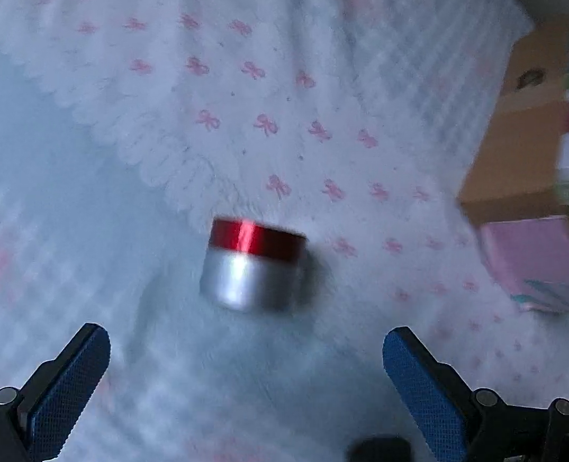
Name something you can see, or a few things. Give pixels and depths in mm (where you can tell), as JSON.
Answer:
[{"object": "red-lidded jar", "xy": [253, 264], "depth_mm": 148}, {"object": "box", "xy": [534, 161]}, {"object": "bedspread", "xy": [195, 71], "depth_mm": 189}]

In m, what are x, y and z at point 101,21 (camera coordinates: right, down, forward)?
(-0.124, -0.152, 0.169)

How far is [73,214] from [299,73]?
0.175 metres

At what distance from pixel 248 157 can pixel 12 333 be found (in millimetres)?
190

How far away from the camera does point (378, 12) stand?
236mm

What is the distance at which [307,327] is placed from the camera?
0.663 feet

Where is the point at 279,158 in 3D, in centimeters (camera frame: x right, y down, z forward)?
(-0.3, -4.6, 20.2)

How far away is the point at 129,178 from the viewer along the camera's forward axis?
0.174 meters

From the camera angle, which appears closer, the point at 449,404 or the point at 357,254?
the point at 449,404

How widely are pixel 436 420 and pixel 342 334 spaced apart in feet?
0.457

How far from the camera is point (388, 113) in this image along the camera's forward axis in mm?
229

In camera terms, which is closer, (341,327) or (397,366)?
(397,366)

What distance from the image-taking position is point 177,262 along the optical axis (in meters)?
0.180

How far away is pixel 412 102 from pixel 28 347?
32.9 cm

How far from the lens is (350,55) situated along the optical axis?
22.3cm

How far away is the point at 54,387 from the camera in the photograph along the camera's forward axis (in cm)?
6.1

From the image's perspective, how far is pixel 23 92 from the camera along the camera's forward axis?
15.2 centimetres

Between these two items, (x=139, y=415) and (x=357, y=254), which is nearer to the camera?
(x=139, y=415)
